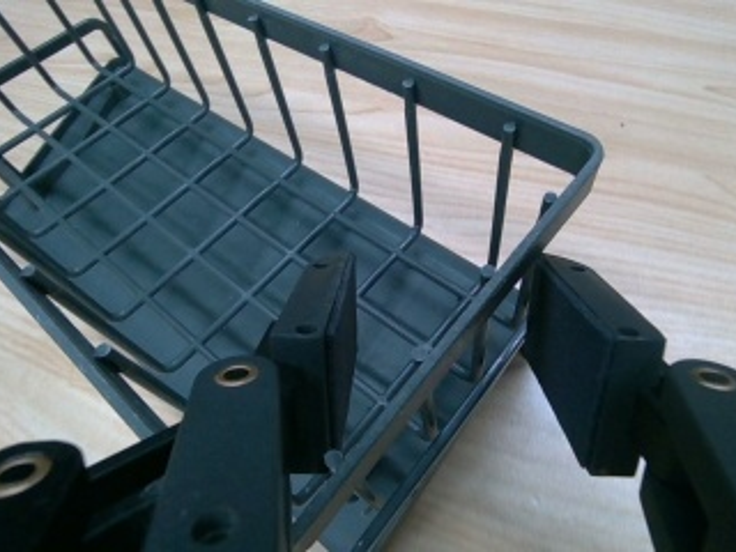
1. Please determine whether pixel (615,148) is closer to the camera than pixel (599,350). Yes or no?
no
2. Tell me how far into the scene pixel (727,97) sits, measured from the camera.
The z-distance from the camera to pixel (727,97) is 23.3 cm.
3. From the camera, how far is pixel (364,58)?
The camera's distance to pixel (364,58) comes out to 15.5 cm.
